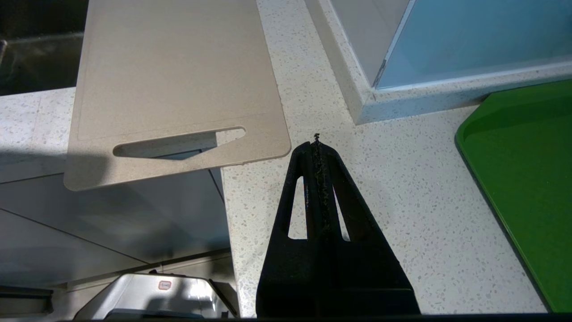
In camera coordinates, point x=294, y=69 has a depth of 403 mm.
The 3D distance between point x=294, y=69 and point x=271, y=14 comes to 121 mm.
The depth of point x=166, y=222 is 666 mm.
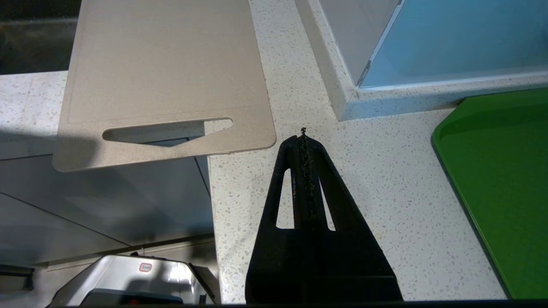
In camera coordinates, point x=307, y=26 has a depth of 429 mm.
The 3D distance between point x=161, y=285 and point x=349, y=142 comes to 814 mm.
The depth of point x=47, y=214 is 603 mm.
